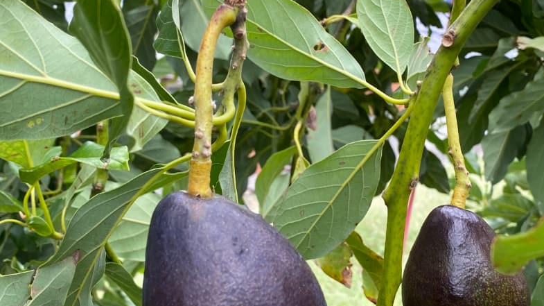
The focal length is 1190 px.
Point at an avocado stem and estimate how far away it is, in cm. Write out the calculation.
Pixel: (454, 147)
Opposite edges: (446, 76), (463, 207)
Size in the image = sqrt((463 - 446)^2 + (207 - 76)^2) = 132 px
Physical size ≈ 7.9 cm
Depth = focal length * physical size / size in the image = 1190 * 7.9 / 132 = 71.2 cm
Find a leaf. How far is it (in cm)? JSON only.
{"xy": [88, 270], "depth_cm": 71.2}
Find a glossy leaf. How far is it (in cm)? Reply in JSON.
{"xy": [289, 38], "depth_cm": 75.5}
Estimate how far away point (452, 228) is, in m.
0.71
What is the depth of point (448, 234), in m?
0.71
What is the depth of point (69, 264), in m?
0.69
